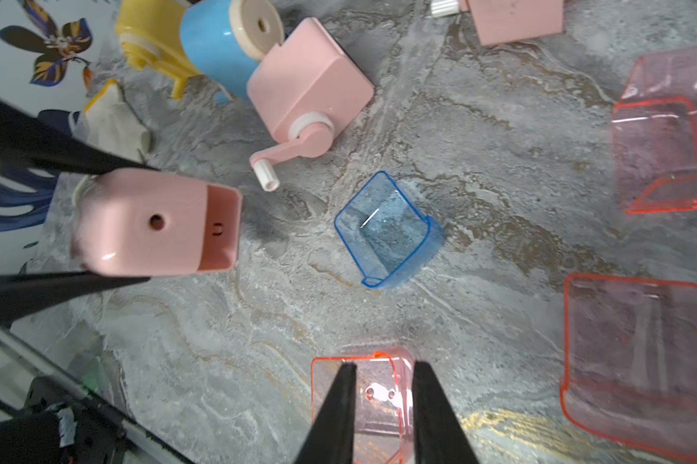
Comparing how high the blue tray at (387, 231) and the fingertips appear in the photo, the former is higher.
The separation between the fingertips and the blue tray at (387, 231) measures 5 in.
